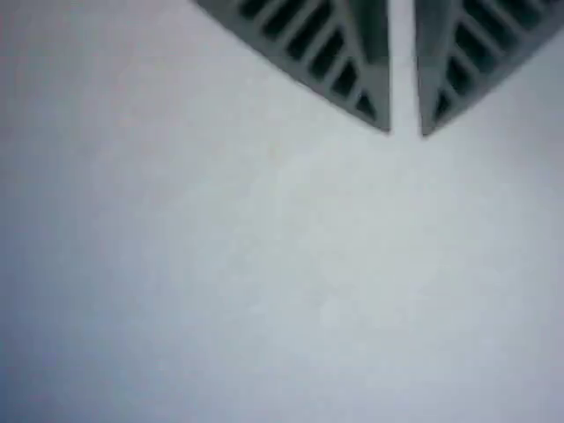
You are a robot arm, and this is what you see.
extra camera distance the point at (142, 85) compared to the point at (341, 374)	0.035 metres
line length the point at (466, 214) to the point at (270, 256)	0.100 metres
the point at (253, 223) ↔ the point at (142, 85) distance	0.087 metres
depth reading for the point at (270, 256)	0.173 metres
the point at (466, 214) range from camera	0.196 metres
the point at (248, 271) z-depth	0.169 metres
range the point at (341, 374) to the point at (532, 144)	0.160 metres
